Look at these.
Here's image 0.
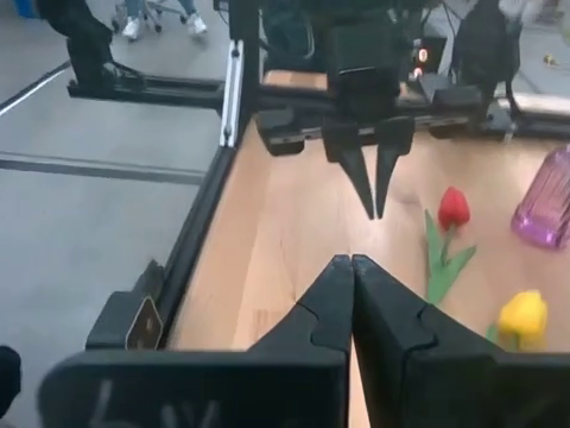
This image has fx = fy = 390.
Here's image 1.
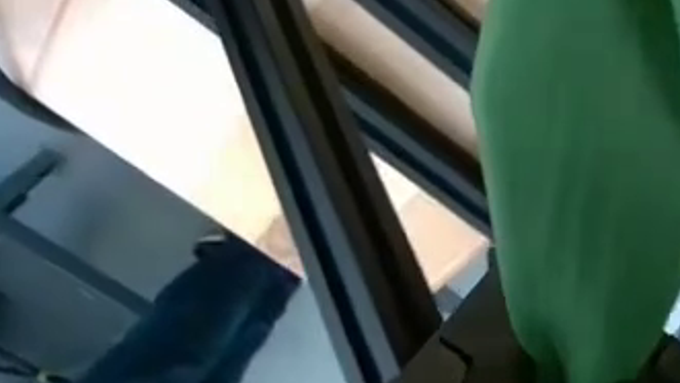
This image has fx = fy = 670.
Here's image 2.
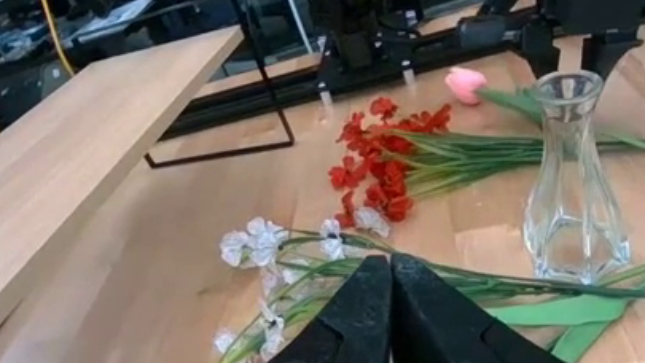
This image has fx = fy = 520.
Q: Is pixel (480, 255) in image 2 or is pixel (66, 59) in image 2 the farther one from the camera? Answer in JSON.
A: {"answer": "pixel (66, 59) in image 2"}
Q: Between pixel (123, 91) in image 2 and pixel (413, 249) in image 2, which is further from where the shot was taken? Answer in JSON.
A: {"answer": "pixel (123, 91) in image 2"}
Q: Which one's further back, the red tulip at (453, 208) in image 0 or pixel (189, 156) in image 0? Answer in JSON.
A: {"answer": "pixel (189, 156) in image 0"}
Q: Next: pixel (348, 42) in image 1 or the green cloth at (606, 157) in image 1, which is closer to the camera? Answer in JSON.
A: {"answer": "green cloth at (606, 157) in image 1"}
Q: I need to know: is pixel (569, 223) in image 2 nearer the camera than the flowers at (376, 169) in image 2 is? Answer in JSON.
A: {"answer": true}
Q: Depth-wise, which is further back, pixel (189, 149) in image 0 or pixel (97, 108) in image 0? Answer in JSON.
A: {"answer": "pixel (97, 108) in image 0"}
